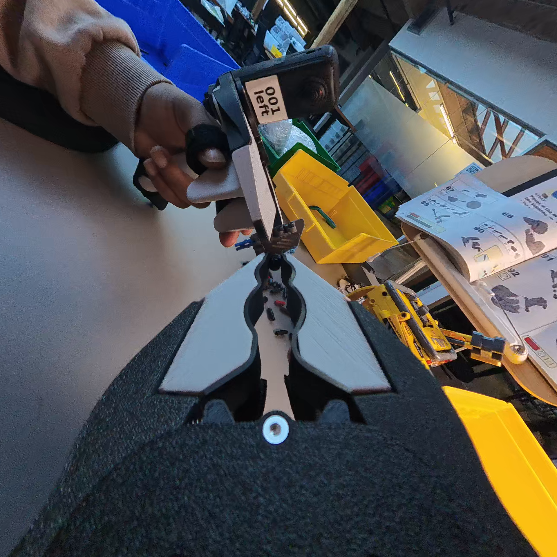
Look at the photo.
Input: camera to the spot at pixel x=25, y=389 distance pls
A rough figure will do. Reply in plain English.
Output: The distance from the camera to the spot at pixel x=25, y=389 is 12 centimeters.
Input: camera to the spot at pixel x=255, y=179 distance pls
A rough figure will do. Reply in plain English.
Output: The distance from the camera to the spot at pixel x=255, y=179 is 15 centimeters.
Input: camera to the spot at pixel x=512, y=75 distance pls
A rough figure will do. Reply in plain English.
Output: The distance from the camera to the spot at pixel x=512, y=75 is 327 centimeters.
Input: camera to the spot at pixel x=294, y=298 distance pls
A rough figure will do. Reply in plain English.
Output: The distance from the camera to the spot at pixel x=294, y=298 is 10 centimeters.
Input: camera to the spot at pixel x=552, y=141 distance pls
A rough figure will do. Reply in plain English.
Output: The distance from the camera to the spot at pixel x=552, y=141 is 282 centimeters.
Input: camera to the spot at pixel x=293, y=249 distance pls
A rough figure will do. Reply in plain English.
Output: The distance from the camera to the spot at pixel x=293, y=249 is 17 centimeters.
